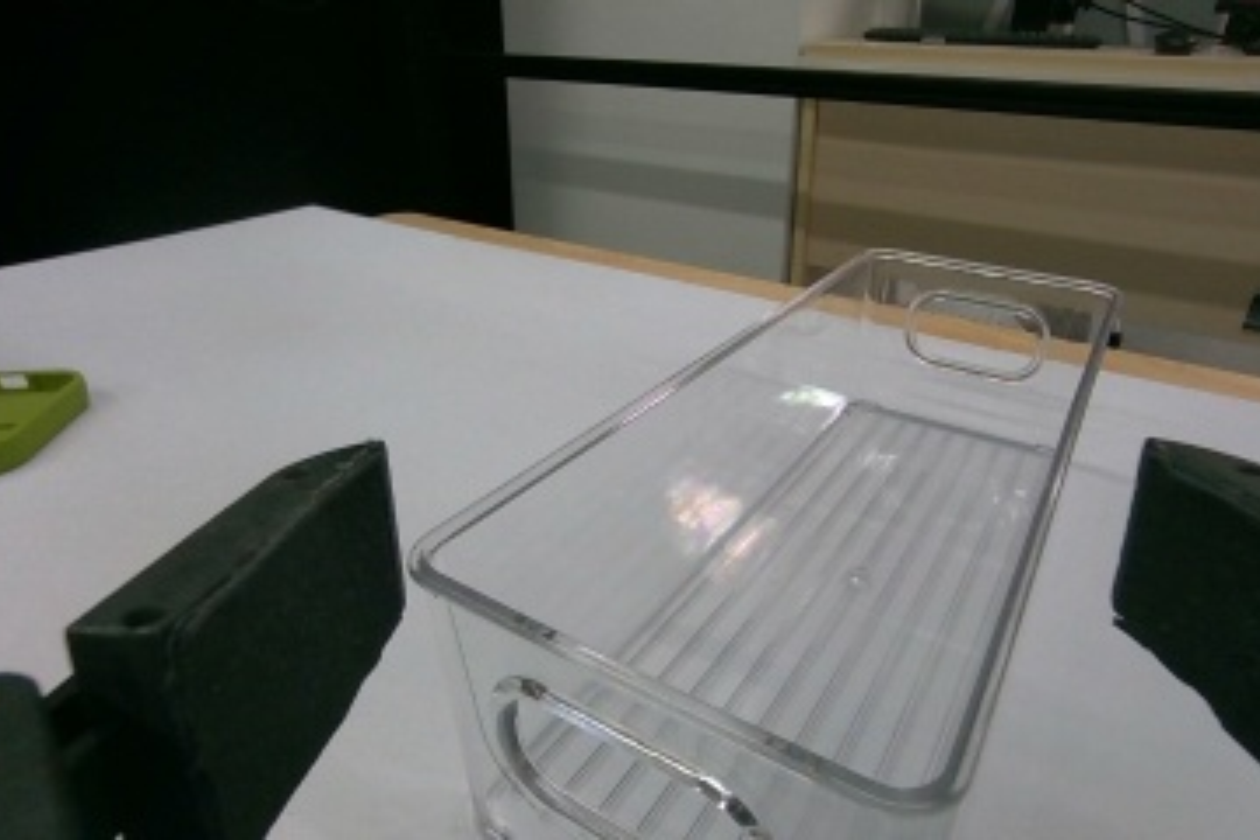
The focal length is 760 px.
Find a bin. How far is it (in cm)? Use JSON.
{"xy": [827, 540], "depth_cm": 25.9}
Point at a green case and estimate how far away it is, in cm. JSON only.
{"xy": [12, 421], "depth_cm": 31.8}
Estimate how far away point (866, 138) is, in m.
1.431
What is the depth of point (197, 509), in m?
0.270
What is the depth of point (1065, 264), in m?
1.343
